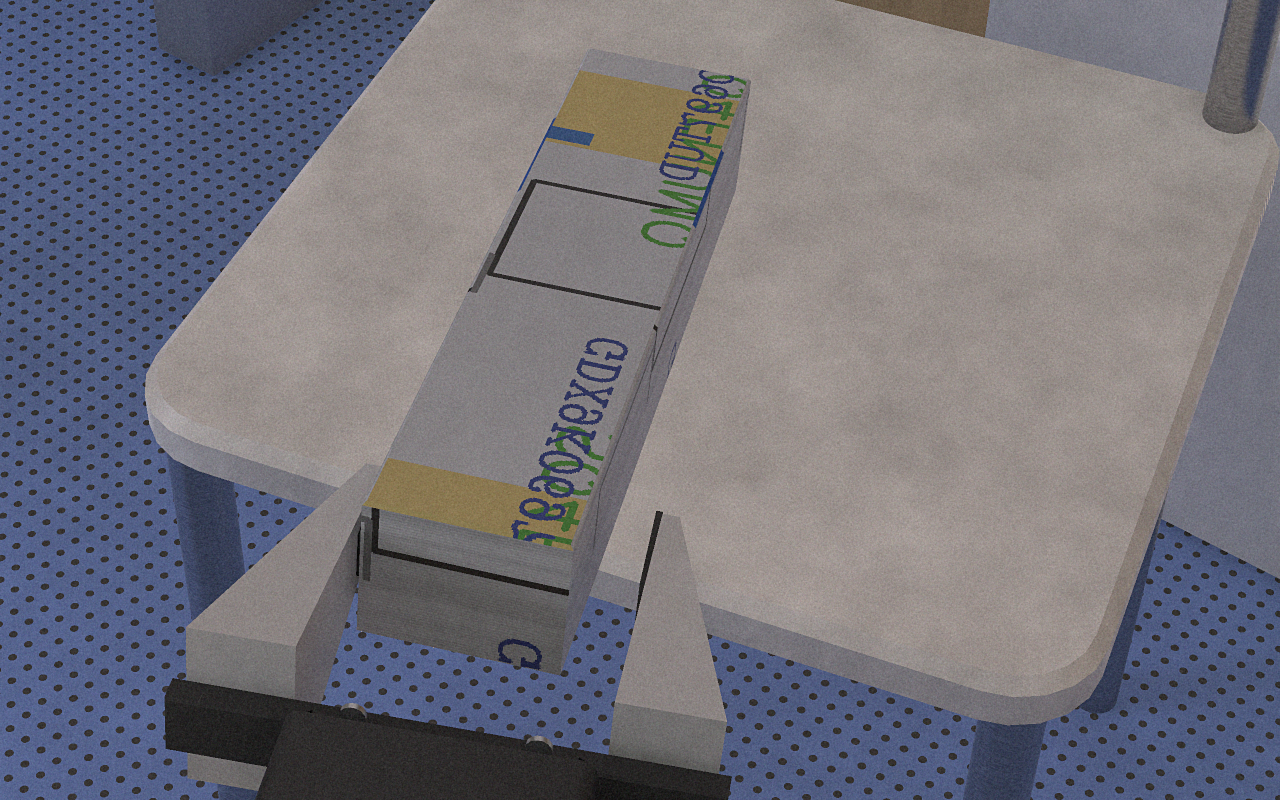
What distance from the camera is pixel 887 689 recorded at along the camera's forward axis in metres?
1.045

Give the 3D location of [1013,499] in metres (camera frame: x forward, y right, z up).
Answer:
(1.092, 0.159, -0.042)

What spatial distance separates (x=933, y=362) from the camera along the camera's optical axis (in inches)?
45.31

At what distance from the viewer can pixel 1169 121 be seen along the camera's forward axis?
1280 millimetres

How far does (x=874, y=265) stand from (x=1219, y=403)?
0.499m

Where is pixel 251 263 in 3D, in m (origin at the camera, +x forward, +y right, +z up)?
(1.188, -0.180, 0.063)

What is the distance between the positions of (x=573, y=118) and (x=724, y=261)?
580mm

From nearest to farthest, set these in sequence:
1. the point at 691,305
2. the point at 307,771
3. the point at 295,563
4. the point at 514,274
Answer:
the point at 307,771, the point at 295,563, the point at 514,274, the point at 691,305

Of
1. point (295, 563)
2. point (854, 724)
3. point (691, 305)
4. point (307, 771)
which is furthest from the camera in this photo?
point (854, 724)

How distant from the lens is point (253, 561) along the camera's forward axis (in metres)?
1.670

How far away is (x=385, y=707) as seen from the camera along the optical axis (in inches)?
62.47

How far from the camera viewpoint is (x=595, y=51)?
64.7cm

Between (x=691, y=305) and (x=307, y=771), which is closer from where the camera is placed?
(x=307, y=771)

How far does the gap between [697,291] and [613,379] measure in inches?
3.54

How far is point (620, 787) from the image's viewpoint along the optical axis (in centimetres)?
45.9

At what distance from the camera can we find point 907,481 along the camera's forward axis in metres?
1.098

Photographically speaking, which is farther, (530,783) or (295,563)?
(295,563)

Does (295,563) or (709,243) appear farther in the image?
(709,243)

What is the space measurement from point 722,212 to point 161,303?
125.8cm

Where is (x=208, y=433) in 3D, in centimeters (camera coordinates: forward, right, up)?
(111.1, -18.7, -1.5)

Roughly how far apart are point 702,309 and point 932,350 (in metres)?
0.106

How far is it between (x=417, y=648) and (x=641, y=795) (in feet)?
3.849

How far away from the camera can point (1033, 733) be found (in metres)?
1.046
